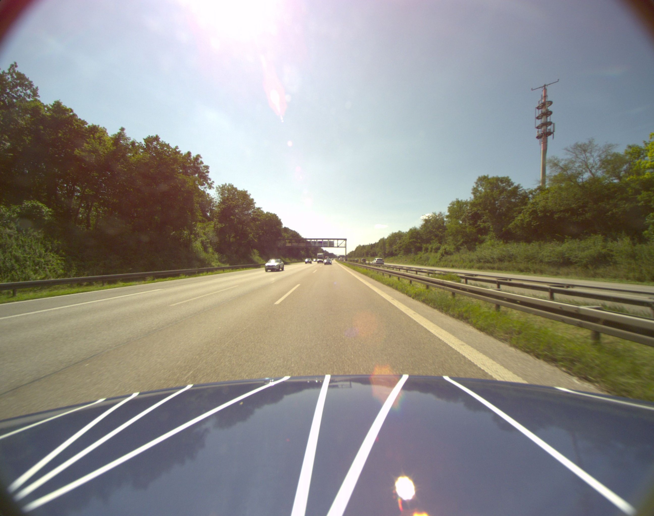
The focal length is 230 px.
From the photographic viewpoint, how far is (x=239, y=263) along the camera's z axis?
139 ft

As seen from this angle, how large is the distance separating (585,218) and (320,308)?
36793mm

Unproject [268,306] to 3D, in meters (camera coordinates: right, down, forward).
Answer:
(-2.13, 1.64, 8.20)

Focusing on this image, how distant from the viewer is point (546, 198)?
30861 mm

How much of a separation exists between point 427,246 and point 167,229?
68.1 m

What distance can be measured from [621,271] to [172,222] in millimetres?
46987

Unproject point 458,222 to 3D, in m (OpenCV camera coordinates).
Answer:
(28.95, -8.44, 51.21)

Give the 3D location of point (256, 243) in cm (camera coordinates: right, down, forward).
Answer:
(-2381, -579, 7650)

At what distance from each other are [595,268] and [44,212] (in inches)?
1893

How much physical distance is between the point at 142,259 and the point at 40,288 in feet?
41.2

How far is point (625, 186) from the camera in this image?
24163 mm

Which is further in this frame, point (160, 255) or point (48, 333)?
point (160, 255)

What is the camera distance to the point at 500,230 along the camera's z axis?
43890 millimetres

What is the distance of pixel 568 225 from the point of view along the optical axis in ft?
98.7

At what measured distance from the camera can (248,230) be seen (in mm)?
58015

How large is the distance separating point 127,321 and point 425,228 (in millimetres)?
83519

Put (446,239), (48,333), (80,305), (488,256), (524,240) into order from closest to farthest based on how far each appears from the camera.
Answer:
(48,333) → (80,305) → (524,240) → (488,256) → (446,239)

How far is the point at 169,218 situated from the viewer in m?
29.4

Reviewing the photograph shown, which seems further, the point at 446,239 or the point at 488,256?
the point at 446,239

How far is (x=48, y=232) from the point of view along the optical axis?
17177 millimetres

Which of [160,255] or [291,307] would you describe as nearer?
[291,307]

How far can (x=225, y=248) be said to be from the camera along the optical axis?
141ft

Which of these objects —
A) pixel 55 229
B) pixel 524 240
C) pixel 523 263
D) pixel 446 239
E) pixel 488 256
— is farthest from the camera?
pixel 446 239
